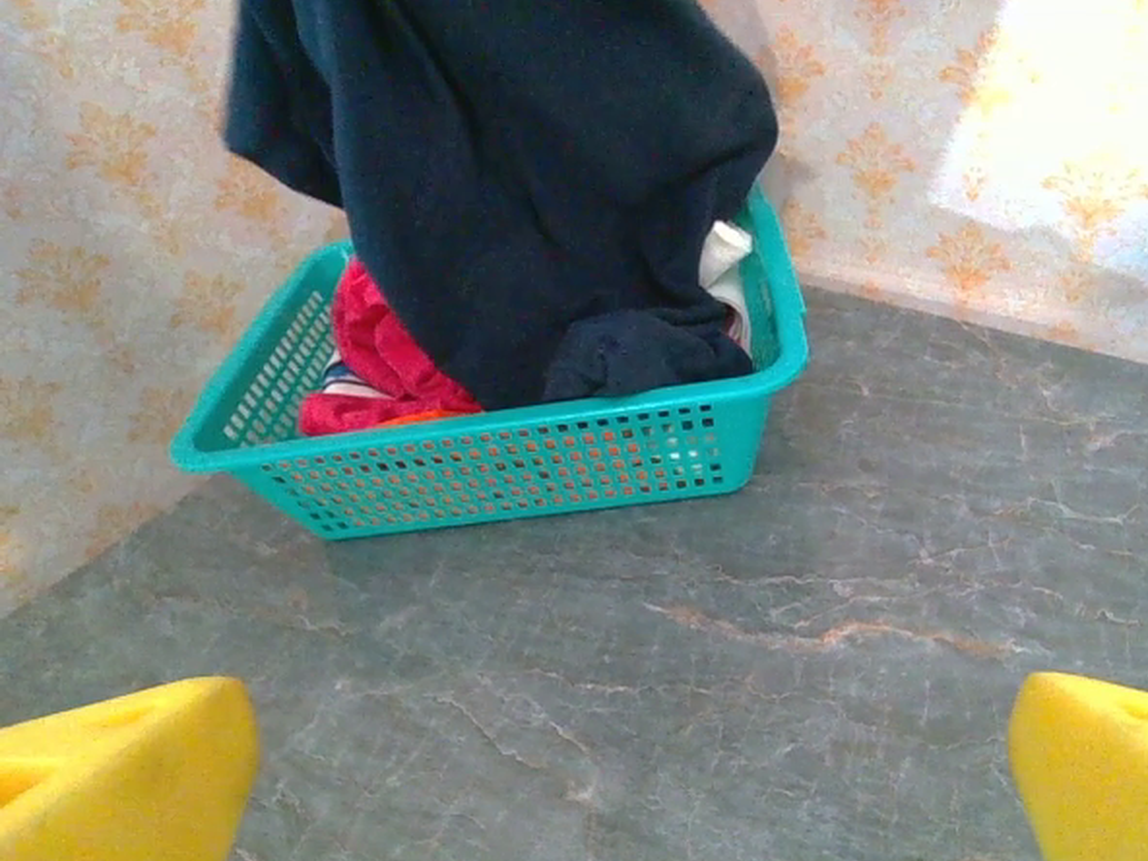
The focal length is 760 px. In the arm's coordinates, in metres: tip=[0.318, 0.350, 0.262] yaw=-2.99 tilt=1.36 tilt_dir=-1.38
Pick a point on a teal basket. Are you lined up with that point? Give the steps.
Teal basket: at (673, 443)
Spot straight below the gripper: below the picture
Gap right in the picture ~ -0.011 m
Gap up in the picture ~ 0.258 m
Picture right, in the arm's axes = (cos(yaw), sin(yaw)) = (cos(-2.99), sin(-2.99)) = (-0.989, -0.151)
Picture up, in the arm's axes = (-sin(yaw), cos(yaw)) = (0.151, -0.989)
Move = gap right * picture right + gap up * picture up = -0.011 * (-0.989, -0.151) + 0.258 * (0.151, -0.989) = (0.050, -0.254) m
Target = tip + move = (0.318, 0.350) + (0.050, -0.254) = (0.368, 0.096) m
Length of the move = sqrt(0.050**2 + (-0.254)**2) = 0.259 m
Lined up (within 0.02 m)? 0.259 >= 0.02, so no
